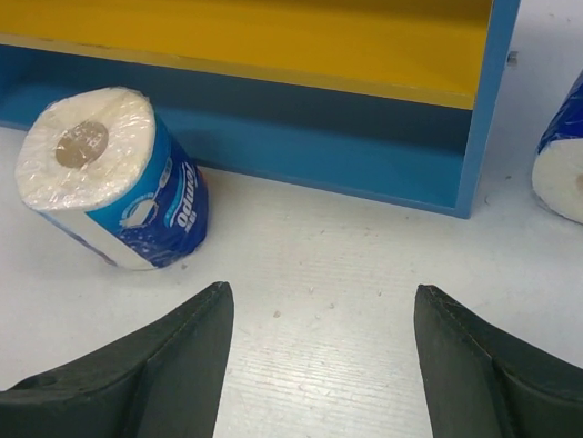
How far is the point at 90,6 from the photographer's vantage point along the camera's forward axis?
0.372 m

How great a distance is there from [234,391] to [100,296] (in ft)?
0.488

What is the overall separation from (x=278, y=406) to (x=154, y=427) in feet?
0.913

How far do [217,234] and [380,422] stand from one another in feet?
0.670

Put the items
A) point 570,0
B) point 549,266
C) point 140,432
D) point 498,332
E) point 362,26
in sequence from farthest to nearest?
point 570,0 → point 549,266 → point 362,26 → point 498,332 → point 140,432

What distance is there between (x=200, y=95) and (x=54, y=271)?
8.44 inches

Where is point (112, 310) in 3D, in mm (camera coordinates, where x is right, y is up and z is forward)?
(-147, -76, 410)

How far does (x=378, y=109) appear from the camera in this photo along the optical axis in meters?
0.437

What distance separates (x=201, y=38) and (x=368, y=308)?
224mm

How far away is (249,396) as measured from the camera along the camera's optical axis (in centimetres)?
35.2

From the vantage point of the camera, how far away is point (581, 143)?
292 mm

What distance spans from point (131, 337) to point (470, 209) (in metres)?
0.316

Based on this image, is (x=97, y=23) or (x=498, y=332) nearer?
(x=498, y=332)

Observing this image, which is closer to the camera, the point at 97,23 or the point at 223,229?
the point at 97,23

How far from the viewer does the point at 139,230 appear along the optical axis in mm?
361

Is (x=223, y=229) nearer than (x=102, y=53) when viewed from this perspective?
No

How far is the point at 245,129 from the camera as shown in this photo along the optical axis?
1.508 feet

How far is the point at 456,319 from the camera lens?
0.106 meters

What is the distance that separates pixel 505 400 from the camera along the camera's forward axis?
70 millimetres

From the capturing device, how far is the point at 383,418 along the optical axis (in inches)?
12.77

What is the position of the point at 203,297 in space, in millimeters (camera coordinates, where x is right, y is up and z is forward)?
(-23, -21, 131)

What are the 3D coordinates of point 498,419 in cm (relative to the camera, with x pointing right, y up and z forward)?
(3.3, -3.2, 7.2)

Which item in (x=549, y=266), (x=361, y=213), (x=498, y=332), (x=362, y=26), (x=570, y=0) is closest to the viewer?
(x=498, y=332)
